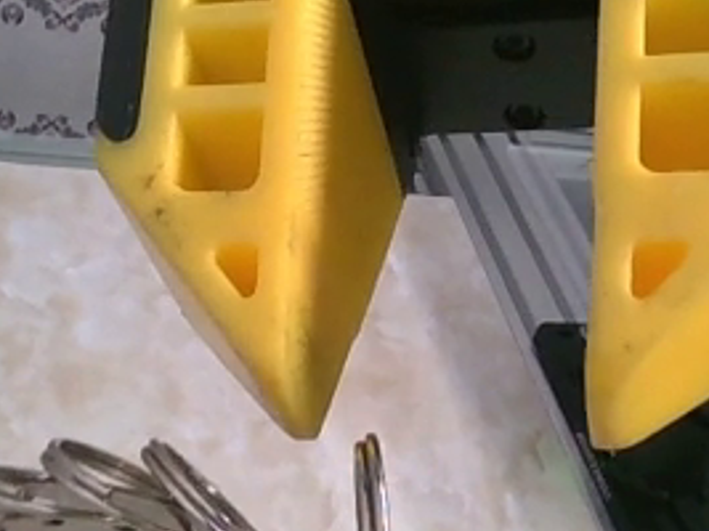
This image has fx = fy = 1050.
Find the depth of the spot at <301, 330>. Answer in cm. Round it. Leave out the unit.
11
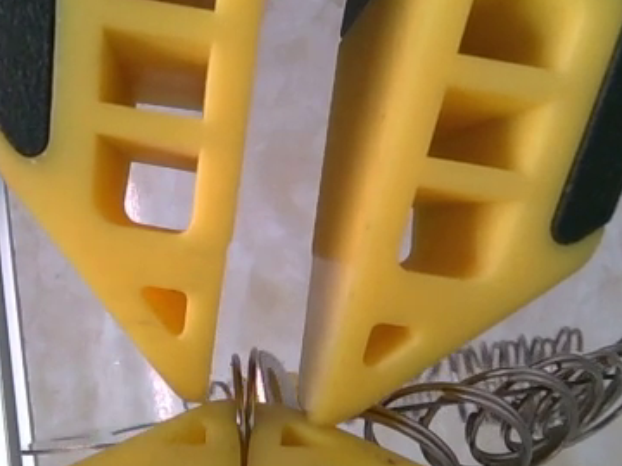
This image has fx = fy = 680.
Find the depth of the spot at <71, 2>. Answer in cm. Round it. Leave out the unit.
6
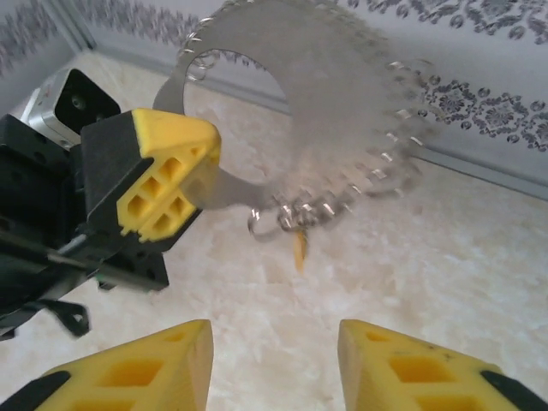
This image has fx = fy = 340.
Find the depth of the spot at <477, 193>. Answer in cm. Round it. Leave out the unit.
45
